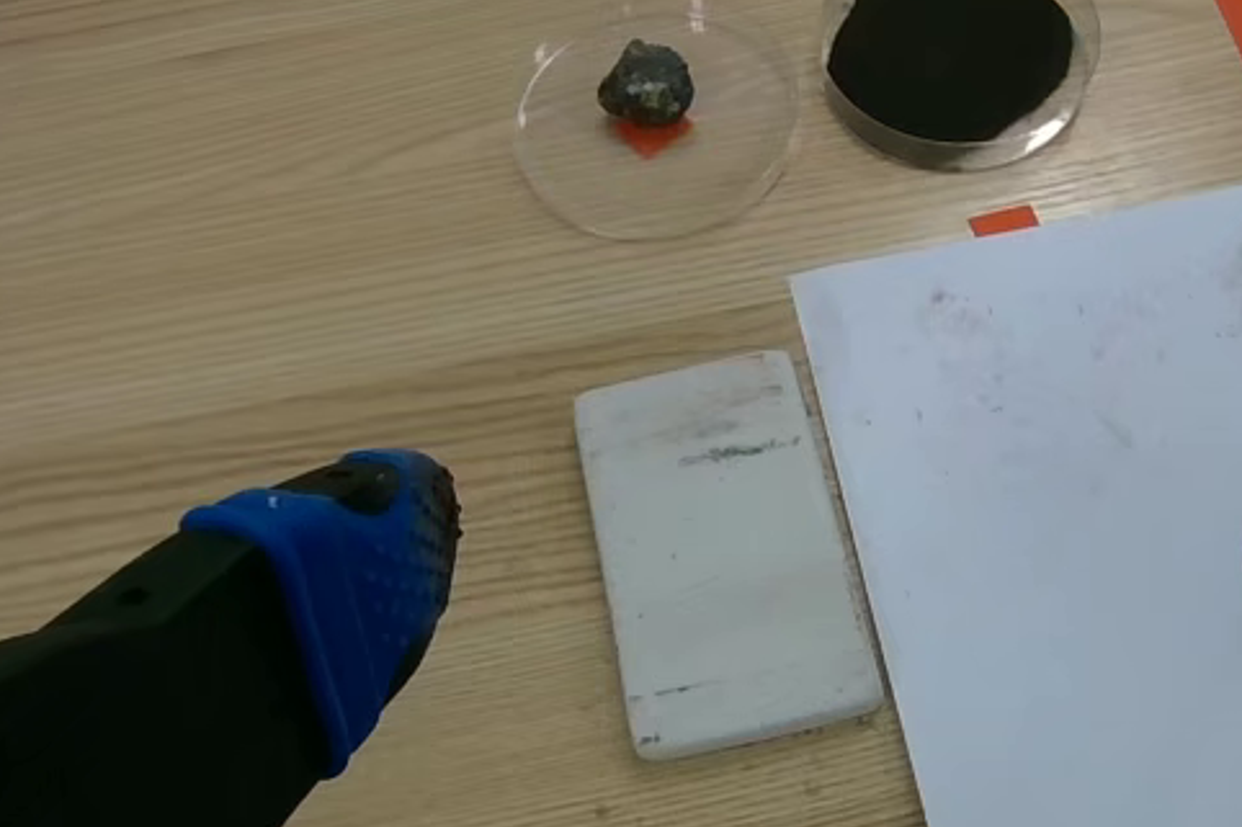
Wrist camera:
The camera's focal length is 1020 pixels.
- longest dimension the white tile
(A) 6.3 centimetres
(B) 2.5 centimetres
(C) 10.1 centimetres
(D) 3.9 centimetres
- C
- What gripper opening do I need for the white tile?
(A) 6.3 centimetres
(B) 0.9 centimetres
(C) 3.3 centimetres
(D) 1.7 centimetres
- A
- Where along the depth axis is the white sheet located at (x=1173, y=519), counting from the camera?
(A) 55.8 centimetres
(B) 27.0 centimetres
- B
